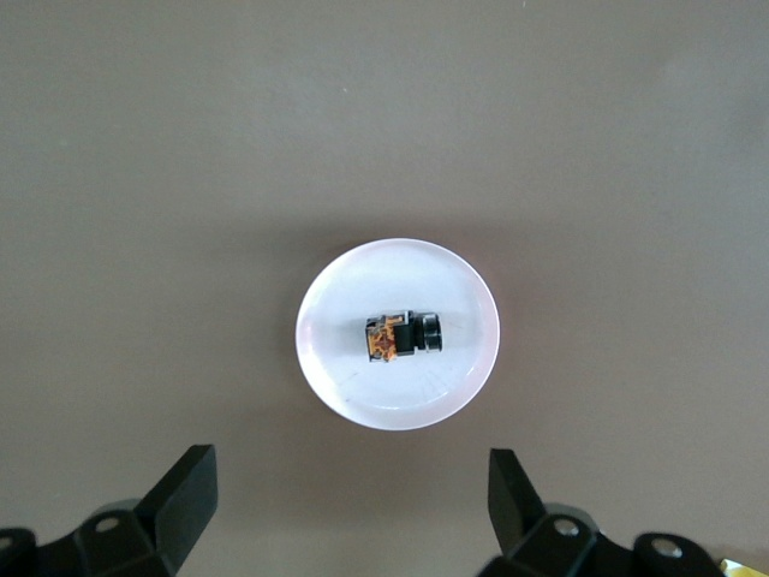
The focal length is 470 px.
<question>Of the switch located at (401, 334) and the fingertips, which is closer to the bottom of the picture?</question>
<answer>the fingertips</answer>
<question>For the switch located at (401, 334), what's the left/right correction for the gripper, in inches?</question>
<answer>right 1.0 in</answer>
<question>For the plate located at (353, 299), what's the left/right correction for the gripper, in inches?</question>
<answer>left 0.7 in</answer>
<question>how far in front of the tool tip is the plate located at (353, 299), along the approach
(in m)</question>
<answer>0.268 m</answer>
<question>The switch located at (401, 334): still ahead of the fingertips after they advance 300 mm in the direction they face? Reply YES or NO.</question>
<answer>NO</answer>
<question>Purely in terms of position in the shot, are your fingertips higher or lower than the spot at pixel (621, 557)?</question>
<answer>higher</answer>
